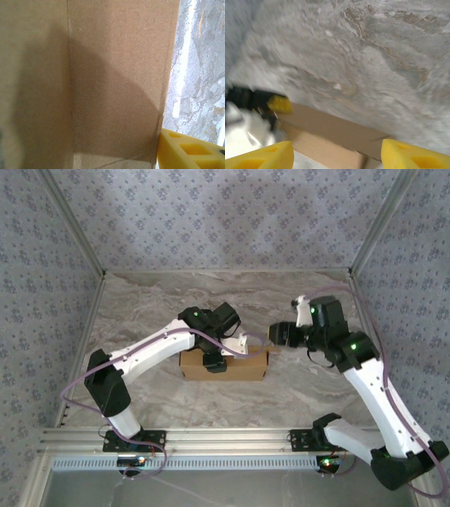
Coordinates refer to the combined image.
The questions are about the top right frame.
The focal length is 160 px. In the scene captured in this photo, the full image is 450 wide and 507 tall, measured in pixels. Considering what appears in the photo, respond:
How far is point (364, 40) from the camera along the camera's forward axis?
43.4 cm

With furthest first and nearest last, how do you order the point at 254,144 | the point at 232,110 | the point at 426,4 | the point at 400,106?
the point at 426,4, the point at 400,106, the point at 232,110, the point at 254,144

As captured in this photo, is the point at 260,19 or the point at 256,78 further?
the point at 260,19

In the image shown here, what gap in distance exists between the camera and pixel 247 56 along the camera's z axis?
66.4cm

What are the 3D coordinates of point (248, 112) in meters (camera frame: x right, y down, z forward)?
(-0.107, 0.034, 0.193)

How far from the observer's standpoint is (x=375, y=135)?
30.4 cm

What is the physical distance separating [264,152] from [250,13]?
872 millimetres

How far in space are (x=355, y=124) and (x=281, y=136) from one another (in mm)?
215

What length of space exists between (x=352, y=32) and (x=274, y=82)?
0.300 metres

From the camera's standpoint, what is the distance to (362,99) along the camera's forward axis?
387mm

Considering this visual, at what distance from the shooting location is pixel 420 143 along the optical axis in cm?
30.9

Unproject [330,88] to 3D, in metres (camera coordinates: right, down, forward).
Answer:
(-0.019, 0.012, 0.436)

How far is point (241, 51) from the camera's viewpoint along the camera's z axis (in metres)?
0.700

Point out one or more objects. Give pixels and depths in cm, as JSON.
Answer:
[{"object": "paper box", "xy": [327, 138], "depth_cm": 21.6}]

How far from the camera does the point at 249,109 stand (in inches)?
7.86

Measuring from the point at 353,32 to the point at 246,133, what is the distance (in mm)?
380

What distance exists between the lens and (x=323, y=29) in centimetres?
51.5

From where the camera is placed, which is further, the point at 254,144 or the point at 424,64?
the point at 424,64
